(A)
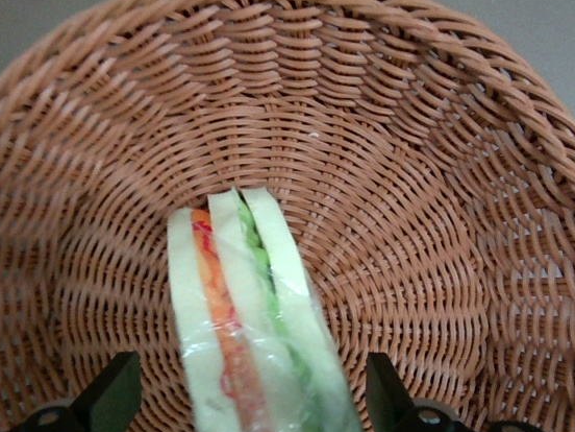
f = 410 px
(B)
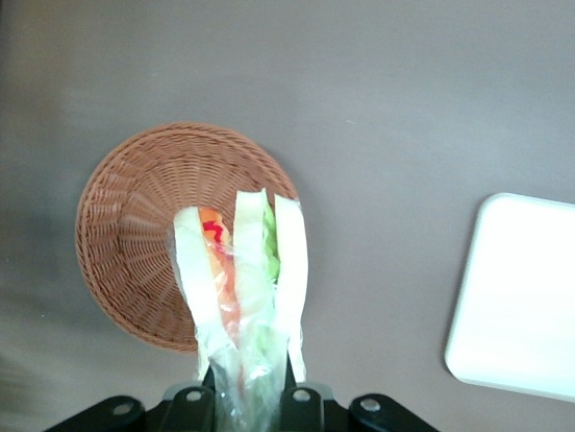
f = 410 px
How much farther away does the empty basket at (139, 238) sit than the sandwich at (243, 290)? The empty basket at (139, 238) sits 40.2 cm further back.
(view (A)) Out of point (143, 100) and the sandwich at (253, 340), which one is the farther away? That's point (143, 100).
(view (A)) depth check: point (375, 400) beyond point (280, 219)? No
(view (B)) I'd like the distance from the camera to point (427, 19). 52.1 cm from the camera.
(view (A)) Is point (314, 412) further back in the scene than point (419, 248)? No
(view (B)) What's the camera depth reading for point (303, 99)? Maybe 53.5 cm.
